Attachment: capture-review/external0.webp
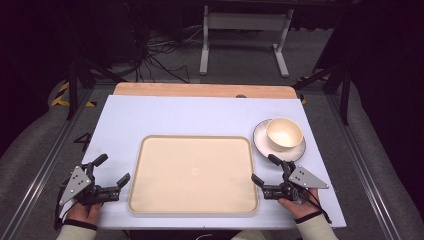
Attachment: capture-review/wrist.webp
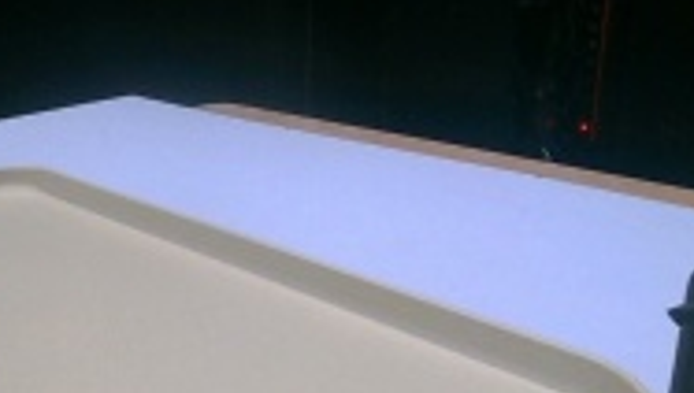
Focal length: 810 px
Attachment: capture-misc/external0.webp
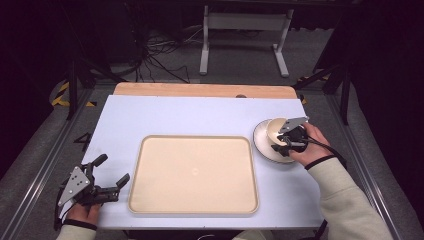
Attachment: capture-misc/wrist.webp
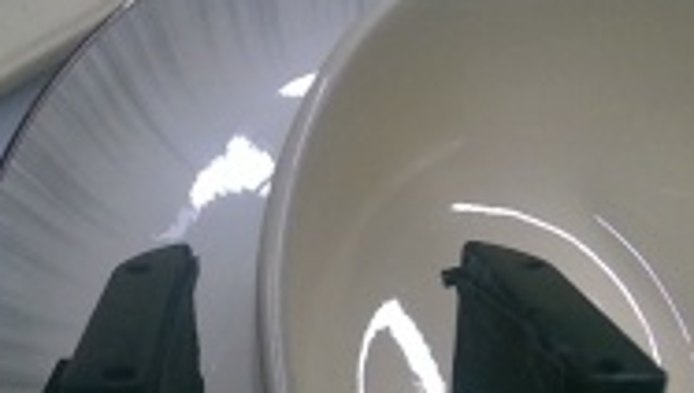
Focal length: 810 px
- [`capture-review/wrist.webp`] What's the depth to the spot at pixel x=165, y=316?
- 29.6 centimetres
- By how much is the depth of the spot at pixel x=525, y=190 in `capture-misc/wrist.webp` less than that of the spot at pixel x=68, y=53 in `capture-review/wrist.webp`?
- 101.9 centimetres
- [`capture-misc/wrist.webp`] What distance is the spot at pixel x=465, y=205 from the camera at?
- 16.0 centimetres
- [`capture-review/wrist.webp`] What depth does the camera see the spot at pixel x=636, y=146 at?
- 195.2 centimetres
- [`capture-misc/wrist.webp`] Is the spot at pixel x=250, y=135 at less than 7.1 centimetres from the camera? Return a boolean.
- false
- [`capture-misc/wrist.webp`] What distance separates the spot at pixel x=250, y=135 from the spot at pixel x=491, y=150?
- 4.7 centimetres
